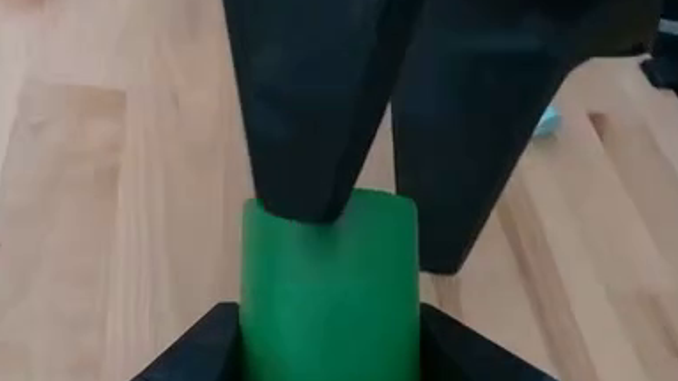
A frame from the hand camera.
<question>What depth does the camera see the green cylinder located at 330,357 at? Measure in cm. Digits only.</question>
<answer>8.0</answer>
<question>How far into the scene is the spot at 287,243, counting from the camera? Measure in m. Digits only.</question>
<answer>0.084</answer>
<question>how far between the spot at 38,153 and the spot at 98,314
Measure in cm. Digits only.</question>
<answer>8.3</answer>
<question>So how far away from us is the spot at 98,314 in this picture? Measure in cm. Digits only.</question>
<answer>20.0</answer>
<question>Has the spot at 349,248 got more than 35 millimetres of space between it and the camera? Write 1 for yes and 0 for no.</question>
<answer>1</answer>
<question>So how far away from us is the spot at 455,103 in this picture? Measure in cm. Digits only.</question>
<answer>13.2</answer>
